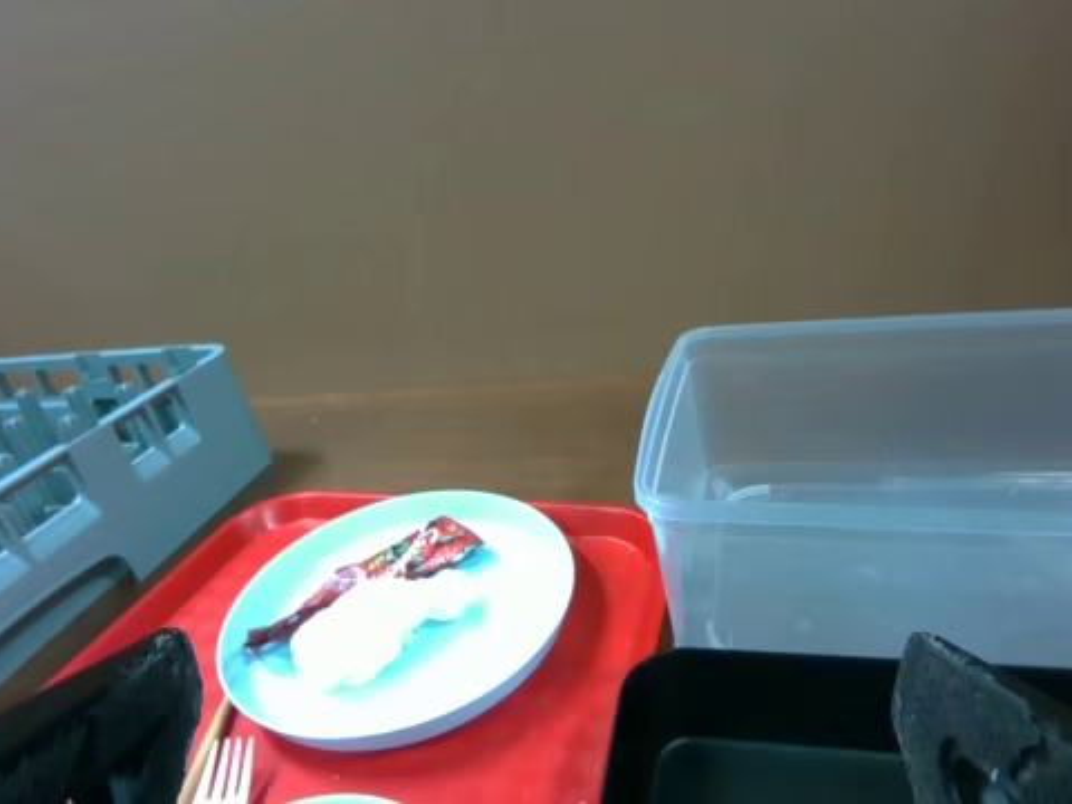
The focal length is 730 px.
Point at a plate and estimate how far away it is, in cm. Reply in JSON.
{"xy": [467, 659], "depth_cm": 34.5}
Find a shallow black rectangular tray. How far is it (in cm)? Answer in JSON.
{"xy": [744, 726], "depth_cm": 28.9}
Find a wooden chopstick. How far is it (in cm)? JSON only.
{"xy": [224, 711], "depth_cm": 34.3}
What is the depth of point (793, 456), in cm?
44.0
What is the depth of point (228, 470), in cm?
54.6
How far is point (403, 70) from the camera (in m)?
0.565
